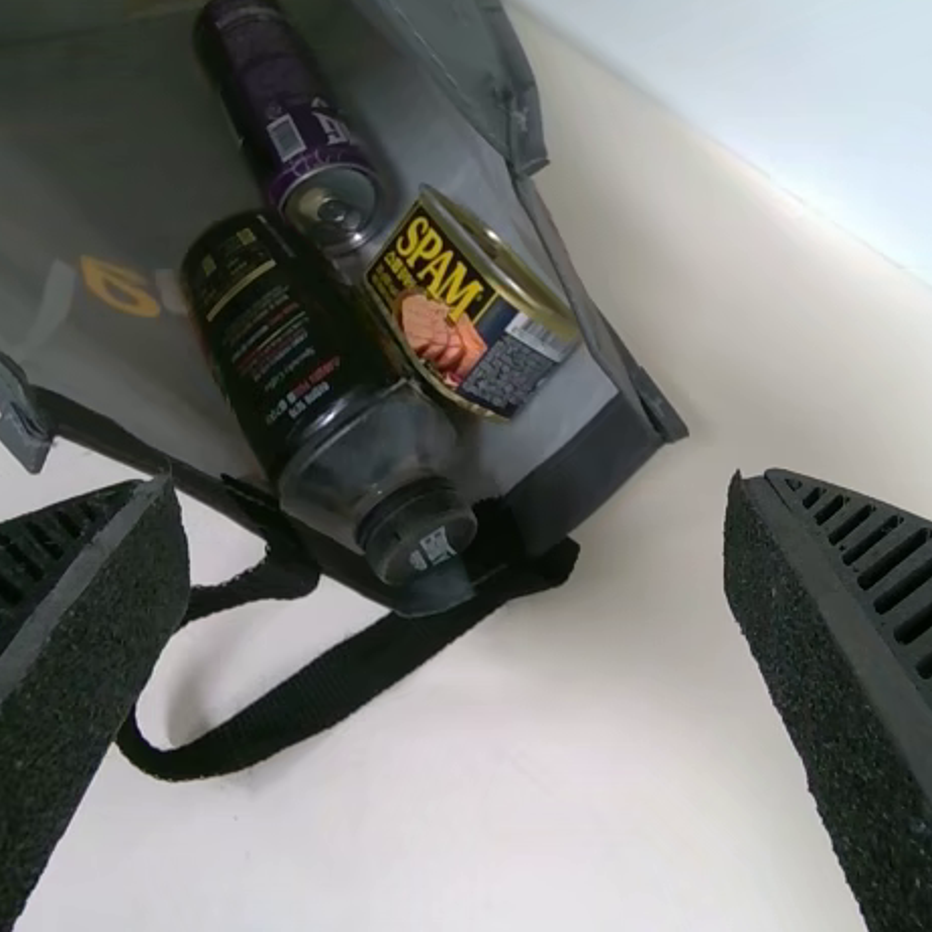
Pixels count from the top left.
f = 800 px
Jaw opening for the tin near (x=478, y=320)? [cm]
5.6 cm

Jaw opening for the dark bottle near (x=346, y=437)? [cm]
5.7 cm

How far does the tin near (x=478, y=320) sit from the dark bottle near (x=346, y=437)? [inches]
2.5 in

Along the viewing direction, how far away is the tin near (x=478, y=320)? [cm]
29.1 cm

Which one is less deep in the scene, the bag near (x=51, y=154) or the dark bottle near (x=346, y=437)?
The dark bottle

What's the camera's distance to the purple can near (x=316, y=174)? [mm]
361 mm

